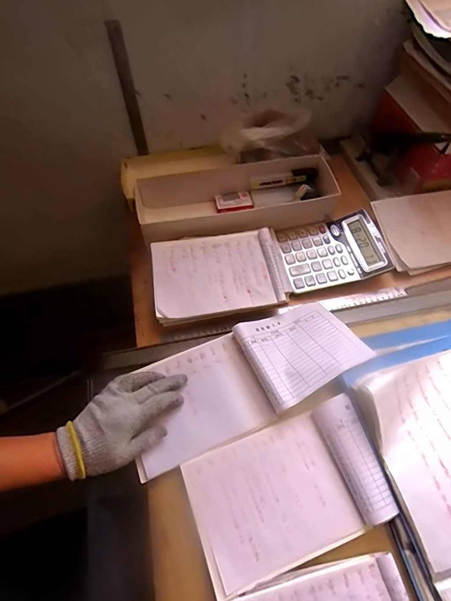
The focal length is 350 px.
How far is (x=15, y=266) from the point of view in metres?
0.87

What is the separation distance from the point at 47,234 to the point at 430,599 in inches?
36.08

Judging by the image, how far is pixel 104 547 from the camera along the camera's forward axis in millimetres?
802

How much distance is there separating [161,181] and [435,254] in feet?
1.63

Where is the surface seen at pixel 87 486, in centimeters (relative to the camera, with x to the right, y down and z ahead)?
(-30.3, 41.0, 77.3)

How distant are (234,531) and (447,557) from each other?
0.23 metres

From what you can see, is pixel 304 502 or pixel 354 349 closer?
pixel 304 502

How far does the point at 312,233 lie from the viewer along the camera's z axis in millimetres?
623

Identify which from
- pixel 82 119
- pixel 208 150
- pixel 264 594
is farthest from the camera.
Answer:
pixel 208 150

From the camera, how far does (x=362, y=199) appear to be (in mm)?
640

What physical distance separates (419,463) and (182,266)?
411 millimetres

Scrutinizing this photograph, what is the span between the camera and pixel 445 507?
0.39 metres

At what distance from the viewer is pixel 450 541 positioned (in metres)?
0.38

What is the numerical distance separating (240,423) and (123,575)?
0.62m

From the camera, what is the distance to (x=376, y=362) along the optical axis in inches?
18.80

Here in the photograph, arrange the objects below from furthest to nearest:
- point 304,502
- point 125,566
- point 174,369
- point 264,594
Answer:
point 125,566, point 174,369, point 304,502, point 264,594

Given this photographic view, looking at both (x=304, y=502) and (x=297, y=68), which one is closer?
(x=304, y=502)

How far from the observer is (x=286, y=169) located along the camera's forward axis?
665 mm

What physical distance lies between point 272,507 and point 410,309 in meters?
0.36

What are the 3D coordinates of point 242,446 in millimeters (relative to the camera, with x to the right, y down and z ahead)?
(21, 185, 447)

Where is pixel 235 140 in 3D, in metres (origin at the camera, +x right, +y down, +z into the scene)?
(0.018, -0.297, 0.651)

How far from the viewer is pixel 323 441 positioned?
44.2 centimetres

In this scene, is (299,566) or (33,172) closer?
(299,566)
